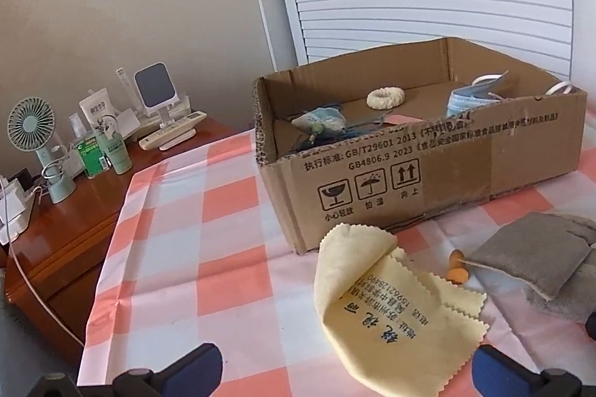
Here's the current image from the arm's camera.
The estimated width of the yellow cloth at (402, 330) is 9.7 centimeters.
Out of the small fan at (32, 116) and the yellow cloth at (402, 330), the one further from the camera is the small fan.
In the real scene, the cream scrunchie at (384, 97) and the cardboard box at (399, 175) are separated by 22.2 centimeters, point to point.
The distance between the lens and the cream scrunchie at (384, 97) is 42.8 centimeters.
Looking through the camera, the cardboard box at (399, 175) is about 25.0 centimeters away.
